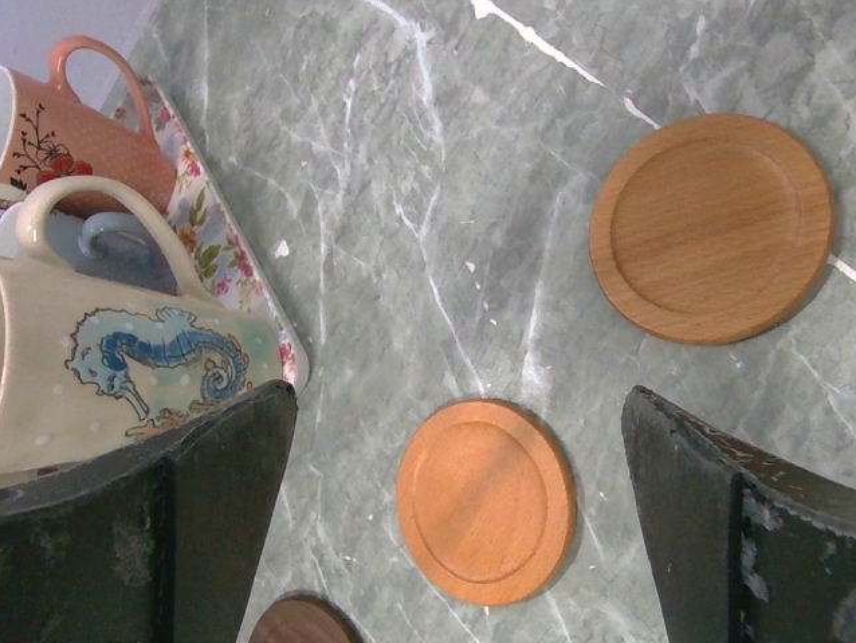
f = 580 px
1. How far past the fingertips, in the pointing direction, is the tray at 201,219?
220mm
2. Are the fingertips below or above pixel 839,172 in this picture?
below
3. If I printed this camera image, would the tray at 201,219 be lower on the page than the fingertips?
no
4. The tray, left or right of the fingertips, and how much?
left 184mm
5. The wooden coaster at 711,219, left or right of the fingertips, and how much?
right 95mm
